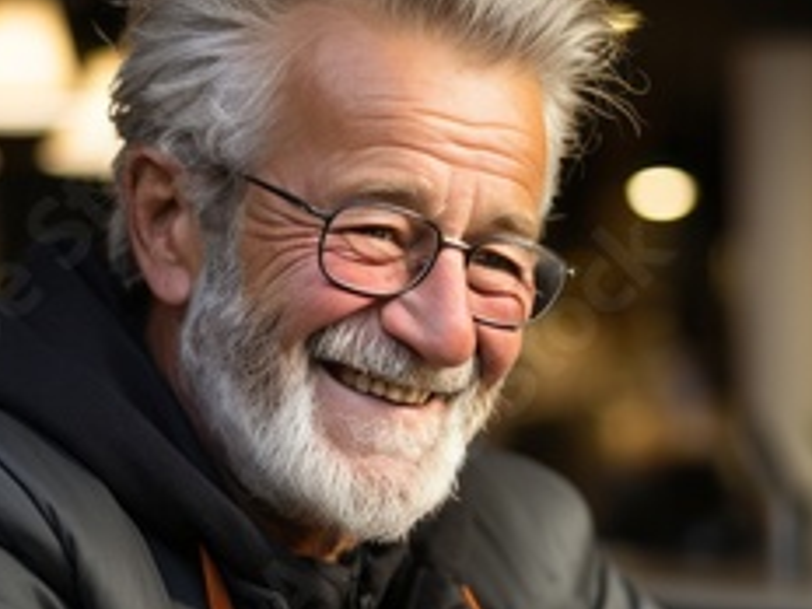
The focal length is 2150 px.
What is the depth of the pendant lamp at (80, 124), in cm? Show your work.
Endpoints: (113, 48), (68, 178)
Physical size ~ 35.1 cm
Size in the image = sqrt((113 - 68)**2 + (178 - 48)**2) = 138 px
Distance = focal length * physical size / size in the image = 2150 * 35.1 / 138 = 546.8 cm
